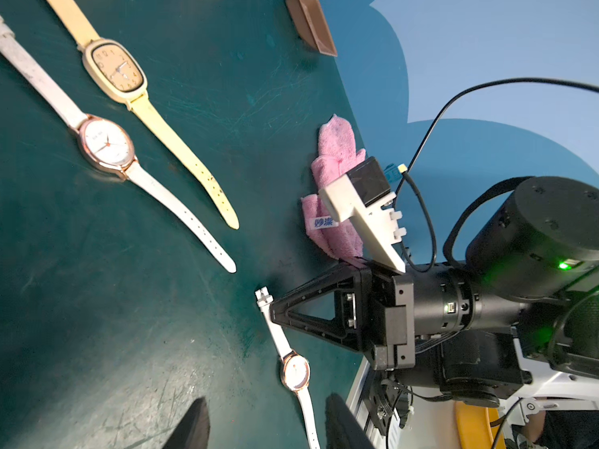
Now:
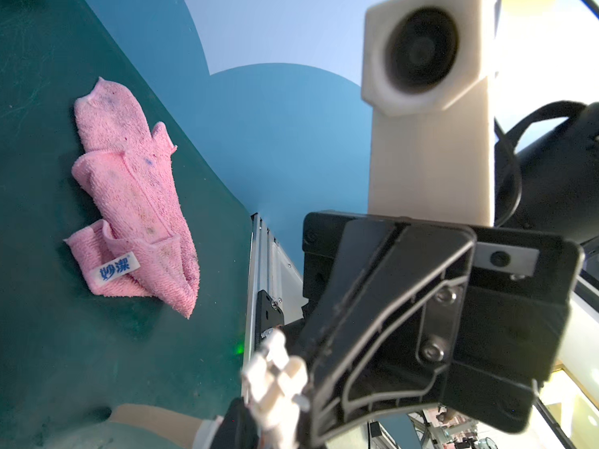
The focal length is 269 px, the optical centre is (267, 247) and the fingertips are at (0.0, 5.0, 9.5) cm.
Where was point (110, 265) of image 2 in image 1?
[321, 219]
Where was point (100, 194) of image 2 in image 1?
[324, 180]
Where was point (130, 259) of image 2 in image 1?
[333, 220]
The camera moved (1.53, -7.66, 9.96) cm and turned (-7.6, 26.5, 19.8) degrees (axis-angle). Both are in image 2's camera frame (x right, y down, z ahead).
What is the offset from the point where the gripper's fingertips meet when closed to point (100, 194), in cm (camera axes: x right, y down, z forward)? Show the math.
Same point in image 1: (324, 180)
Lens distortion: small
With the camera's turn undone = (324, 180) rotated by (7.6, -26.5, -19.8) degrees = (164, 144)
Disparity in x = 164 - 100 = 64 px
Pixels from centre = 164 - 267 = -103 px
Depth = (focal length * move right - pixels from centre * move ahead) / disparity = (269 * 1.53 - (-103) * 9.96) / 64 = (411.57 - (-1025.88)) / 64 = 1437.45 / 64 = 22.5 cm
Right of the camera ≈ -14.0 cm
Down from the camera ≈ -4.2 cm
From the fingertips = (right, down, depth) - fingertips = (-14.0, -4.2, 22.5) - (0.0, 5.0, 9.5) = (-14.0, -9.2, 13.0) cm
If I closed now, would that point be between the fingertips? no
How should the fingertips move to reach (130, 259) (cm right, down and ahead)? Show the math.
Same point in image 1: (333, 220)
Lens distortion: small
With the camera's turn undone = (333, 220) rotated by (7.6, -26.5, -19.8) degrees = (189, 184)
Disparity in y = 184 - 259 = -75 px
Pixels from centre = 184 - 247 = -63 px
Depth = (focal length * move down - pixels from centre * move ahead) / disparity = (269 * (-7.66) - (-63) * 9.96) / (-75) = (-2060.54 - (-627.48)) / (-75) = -1433.06 / (-75) = 19.1 cm
Right of the camera = (x - centre x) * depth / focal length = (130 - 267) * 19.1 / 269 = -9.7 cm
Down from the camera = (y - centre y) * depth / focal length = (259 - 247) * 19.1 / 269 = 0.9 cm
From the fingertips = (right, down, depth) - fingertips = (-9.7, 0.9, 19.1) - (0.0, 5.0, 9.5) = (-9.7, -4.1, 9.6) cm
If I closed now, would that point be between the fingertips? no
